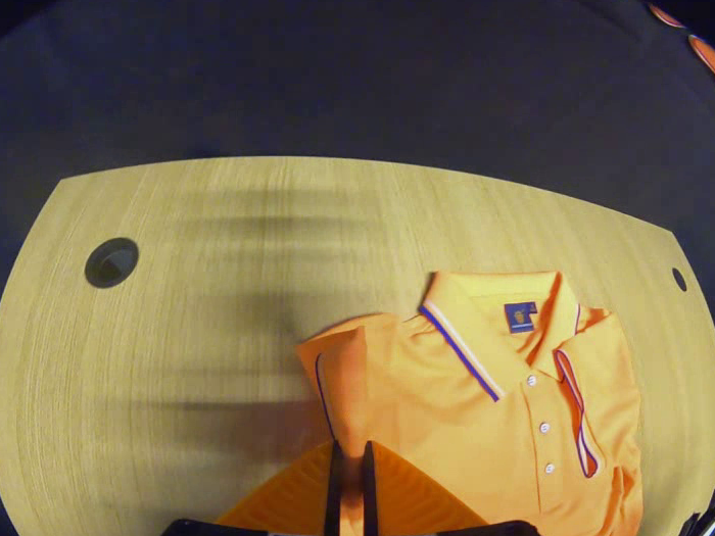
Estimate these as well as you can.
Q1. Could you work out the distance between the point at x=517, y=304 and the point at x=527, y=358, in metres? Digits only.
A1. 0.060

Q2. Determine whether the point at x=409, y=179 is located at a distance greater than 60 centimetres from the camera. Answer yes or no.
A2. no

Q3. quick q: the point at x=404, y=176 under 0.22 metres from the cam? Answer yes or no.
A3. no

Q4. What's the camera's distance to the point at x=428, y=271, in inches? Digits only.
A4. 11.4

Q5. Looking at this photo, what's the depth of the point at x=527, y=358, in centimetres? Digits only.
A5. 25.3

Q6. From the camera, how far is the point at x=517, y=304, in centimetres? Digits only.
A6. 28.4

